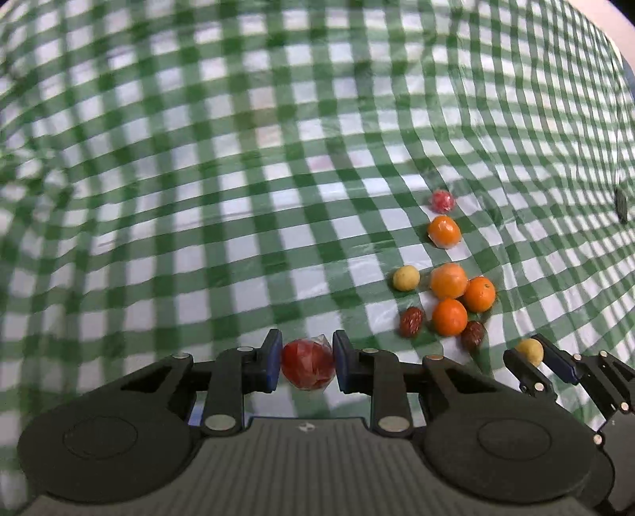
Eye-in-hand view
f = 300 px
The distance from the camera to the spot at pixel <79, 337> is 24.0 centimetres.
distance from the spot at pixel <224, 34> to the spot at pixel <307, 281> is roughly 34.9 centimetres
The estimated depth of the spot at pixel <155, 43> from the camera is 27.2 centimetres.
Of the pair the spot at pixel <455, 233> and the spot at pixel <312, 466>, the one farther out is the spot at pixel <455, 233>.
The spot at pixel <224, 34> is at a depth of 29.7 centimetres.
In this image, the depth of the spot at pixel <260, 302> is roughly 28.4 centimetres.
